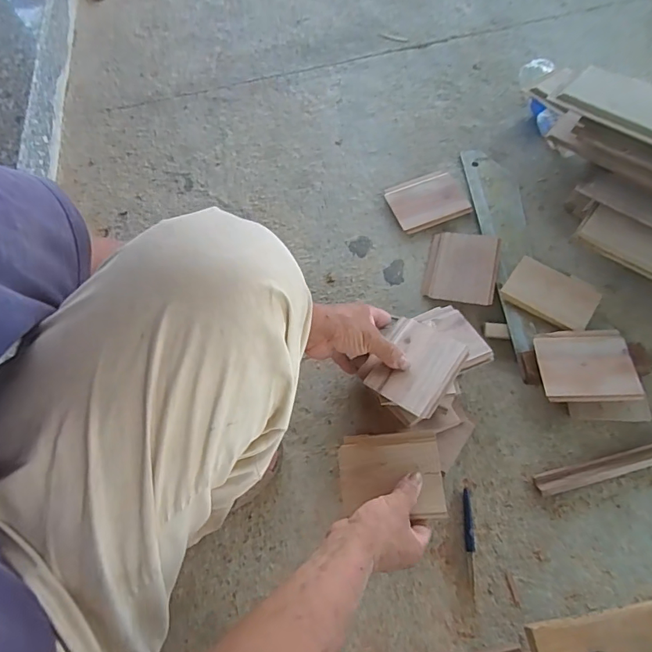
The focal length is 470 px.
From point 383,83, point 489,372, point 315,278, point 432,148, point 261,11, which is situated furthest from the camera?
point 261,11

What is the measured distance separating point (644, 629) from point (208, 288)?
518 mm

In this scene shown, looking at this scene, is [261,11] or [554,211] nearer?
[554,211]

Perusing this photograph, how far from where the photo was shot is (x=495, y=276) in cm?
69.2

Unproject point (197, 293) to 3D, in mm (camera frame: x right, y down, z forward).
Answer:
(-69, -17, 251)

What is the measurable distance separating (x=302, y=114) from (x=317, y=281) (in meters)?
0.381

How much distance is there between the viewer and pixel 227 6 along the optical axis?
1.063 m

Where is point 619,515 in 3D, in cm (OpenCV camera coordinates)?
(36.4, 23.5, 58.0)

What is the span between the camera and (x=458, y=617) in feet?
1.783

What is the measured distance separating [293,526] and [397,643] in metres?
0.174

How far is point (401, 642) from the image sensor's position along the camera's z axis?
0.535 metres

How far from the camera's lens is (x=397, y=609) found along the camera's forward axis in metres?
0.551

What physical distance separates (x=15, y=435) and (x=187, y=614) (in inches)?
15.90

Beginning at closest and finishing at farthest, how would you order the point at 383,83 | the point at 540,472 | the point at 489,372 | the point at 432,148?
the point at 540,472 < the point at 489,372 < the point at 432,148 < the point at 383,83

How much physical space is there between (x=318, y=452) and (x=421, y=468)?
14.4 cm

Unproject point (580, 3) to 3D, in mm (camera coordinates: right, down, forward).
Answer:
(546, -692, 1003)

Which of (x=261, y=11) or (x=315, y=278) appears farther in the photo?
(x=261, y=11)

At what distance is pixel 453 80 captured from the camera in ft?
3.009

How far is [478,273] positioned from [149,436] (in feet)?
1.843

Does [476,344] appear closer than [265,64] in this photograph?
Yes

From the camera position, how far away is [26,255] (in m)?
0.299

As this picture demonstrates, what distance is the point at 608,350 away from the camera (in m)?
0.623

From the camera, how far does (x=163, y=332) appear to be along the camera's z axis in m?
0.251
